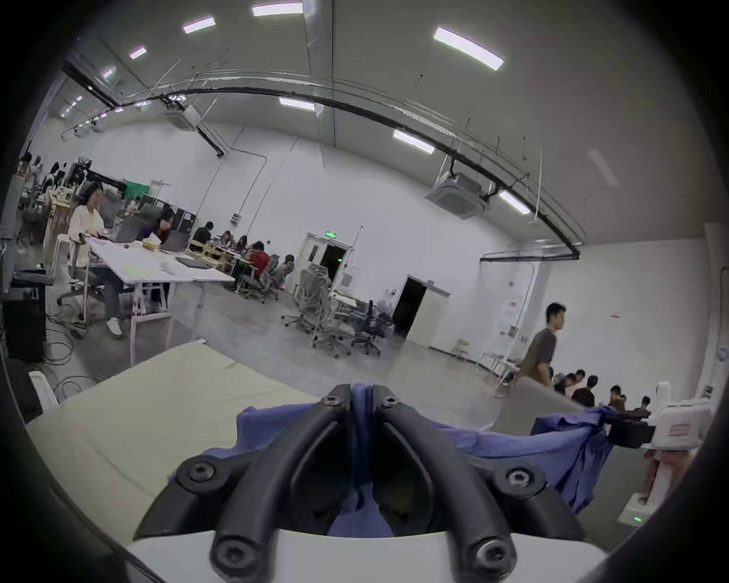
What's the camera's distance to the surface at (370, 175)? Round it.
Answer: It's 664 centimetres away.
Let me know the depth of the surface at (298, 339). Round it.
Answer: It's roughly 329 centimetres from the lens.
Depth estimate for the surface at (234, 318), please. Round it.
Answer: About 289 centimetres.
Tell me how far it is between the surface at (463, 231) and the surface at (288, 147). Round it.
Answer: approx 698 centimetres
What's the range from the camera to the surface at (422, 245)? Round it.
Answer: Approximately 695 centimetres.
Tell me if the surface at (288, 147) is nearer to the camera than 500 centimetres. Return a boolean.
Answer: false
